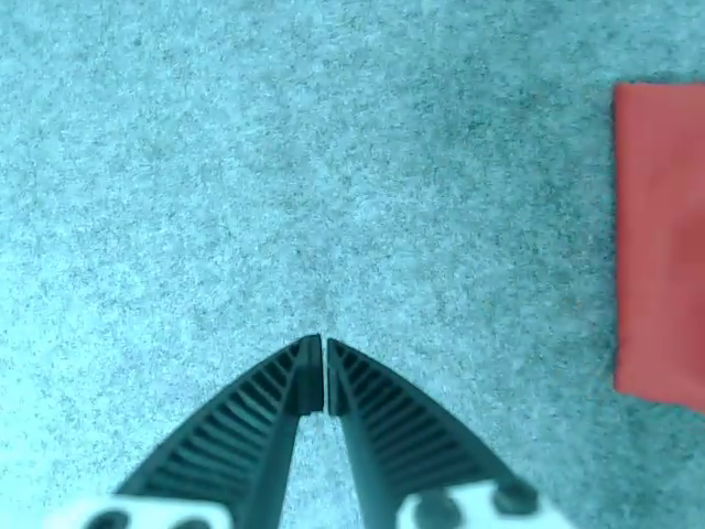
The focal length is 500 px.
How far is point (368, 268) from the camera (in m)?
0.27
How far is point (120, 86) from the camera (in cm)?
28.7
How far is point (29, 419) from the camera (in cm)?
30.4
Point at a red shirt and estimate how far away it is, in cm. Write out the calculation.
Location: (661, 230)
Edge pixels: (658, 84), (658, 401)
Span in the image = 401 - 84 = 317 px
Physical span ≈ 15.7 cm
Distance = focal length × physical span / span in the image = 500 × 15.7 / 317 = 24.8 cm
